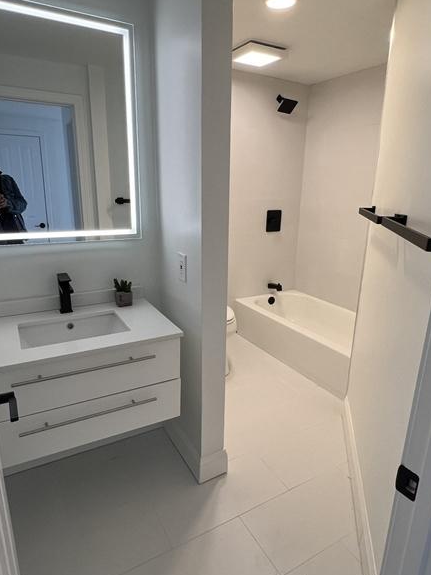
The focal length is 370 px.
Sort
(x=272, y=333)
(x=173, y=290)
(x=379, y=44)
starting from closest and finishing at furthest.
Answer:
(x=173, y=290) → (x=379, y=44) → (x=272, y=333)

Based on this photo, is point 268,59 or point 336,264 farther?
point 336,264

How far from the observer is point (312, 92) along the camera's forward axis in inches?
134

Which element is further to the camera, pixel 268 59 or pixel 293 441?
pixel 268 59

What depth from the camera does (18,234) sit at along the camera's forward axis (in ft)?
5.57

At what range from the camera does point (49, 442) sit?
4.67 feet

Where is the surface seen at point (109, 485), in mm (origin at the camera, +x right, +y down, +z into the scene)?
(-513, 960, 1788)

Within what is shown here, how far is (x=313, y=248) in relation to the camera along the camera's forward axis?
11.8ft

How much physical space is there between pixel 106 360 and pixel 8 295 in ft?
2.09

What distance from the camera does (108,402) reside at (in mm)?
1510

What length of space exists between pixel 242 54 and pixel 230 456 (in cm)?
259

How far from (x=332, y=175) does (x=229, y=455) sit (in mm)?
2511

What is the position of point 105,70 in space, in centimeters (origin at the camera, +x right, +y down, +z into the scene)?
(-52, -101, 177)

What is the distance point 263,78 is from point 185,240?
7.43ft

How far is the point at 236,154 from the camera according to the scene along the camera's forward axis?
3.22 m

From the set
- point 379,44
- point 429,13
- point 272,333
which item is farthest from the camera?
point 272,333

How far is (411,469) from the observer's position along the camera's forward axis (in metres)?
0.68

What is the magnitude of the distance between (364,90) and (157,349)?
8.84ft

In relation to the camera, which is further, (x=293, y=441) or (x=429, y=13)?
(x=293, y=441)

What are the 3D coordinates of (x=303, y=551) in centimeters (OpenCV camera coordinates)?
(35, 106, 146)

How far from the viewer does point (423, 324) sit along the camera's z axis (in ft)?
3.68

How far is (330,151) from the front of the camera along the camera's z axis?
330cm

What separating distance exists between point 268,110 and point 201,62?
214 cm
